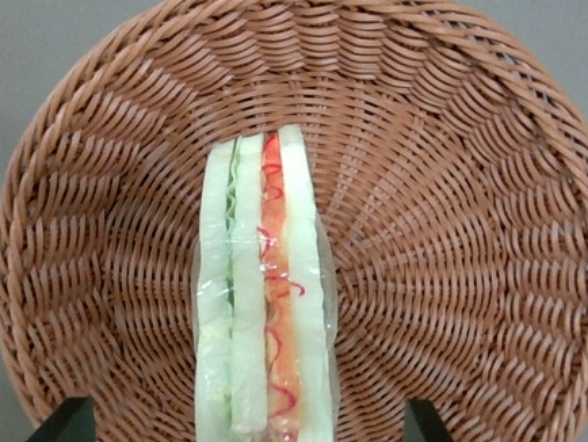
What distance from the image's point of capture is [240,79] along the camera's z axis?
270 mm

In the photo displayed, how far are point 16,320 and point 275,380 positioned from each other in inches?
5.51

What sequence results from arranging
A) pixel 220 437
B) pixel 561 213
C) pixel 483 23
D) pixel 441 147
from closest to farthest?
pixel 220 437
pixel 483 23
pixel 561 213
pixel 441 147

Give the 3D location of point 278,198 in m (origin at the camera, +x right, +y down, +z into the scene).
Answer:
(-0.007, -0.009, 0.224)

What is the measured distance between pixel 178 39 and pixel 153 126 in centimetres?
5.5

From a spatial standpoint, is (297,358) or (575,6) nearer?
(297,358)

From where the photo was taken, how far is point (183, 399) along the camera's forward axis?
0.294 meters

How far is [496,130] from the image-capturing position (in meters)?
0.249

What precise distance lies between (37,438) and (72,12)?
0.229 meters

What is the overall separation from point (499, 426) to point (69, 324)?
228mm

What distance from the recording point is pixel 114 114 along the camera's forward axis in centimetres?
24.7

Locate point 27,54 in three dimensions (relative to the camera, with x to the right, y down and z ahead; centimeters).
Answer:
(-14.1, -8.8, 27.9)

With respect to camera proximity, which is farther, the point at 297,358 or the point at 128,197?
the point at 128,197

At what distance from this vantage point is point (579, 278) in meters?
0.243

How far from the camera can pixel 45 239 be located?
0.253 meters

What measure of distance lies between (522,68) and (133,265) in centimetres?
21.1

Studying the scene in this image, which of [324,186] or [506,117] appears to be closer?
[506,117]

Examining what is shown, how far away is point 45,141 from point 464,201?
0.203 metres

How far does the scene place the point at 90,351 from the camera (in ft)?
0.912

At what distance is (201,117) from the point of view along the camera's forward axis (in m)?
0.272

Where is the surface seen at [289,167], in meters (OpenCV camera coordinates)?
(-0.002, -0.023, 0.232)

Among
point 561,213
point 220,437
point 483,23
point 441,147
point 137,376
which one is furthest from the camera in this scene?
point 137,376

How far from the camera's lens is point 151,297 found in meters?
0.284
